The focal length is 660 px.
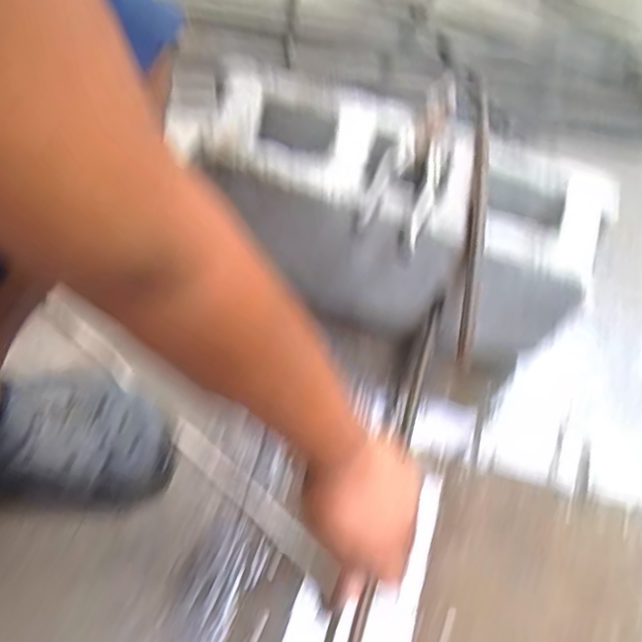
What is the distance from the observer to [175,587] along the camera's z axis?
0.598 meters

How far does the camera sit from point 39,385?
60.8 centimetres

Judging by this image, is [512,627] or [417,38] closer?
[512,627]

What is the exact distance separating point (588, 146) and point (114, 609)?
79.5cm

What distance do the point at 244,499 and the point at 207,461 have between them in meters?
0.051

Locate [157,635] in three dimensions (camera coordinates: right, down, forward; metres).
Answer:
(-0.142, 0.274, 0.575)

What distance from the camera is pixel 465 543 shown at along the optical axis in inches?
25.02

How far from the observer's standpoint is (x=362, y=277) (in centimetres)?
65.9

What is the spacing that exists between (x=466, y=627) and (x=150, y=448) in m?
0.337

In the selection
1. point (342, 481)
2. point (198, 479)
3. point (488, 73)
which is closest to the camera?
point (342, 481)

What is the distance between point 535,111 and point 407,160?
40.0 cm

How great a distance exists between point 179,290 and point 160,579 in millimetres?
390

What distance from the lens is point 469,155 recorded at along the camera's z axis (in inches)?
24.32

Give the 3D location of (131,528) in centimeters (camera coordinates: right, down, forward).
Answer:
(-17.6, 19.3, 61.5)

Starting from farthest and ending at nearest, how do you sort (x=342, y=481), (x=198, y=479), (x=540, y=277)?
(x=198, y=479) > (x=540, y=277) > (x=342, y=481)

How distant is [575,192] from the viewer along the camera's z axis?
607 mm

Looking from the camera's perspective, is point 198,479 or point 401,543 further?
point 198,479

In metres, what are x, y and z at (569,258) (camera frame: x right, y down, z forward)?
(0.228, -0.058, 0.607)

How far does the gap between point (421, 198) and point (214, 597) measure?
0.402 meters

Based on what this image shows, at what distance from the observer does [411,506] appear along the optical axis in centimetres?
49.2

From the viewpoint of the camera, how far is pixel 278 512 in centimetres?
63.8

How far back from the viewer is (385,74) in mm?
882

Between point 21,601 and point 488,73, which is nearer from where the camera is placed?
point 21,601
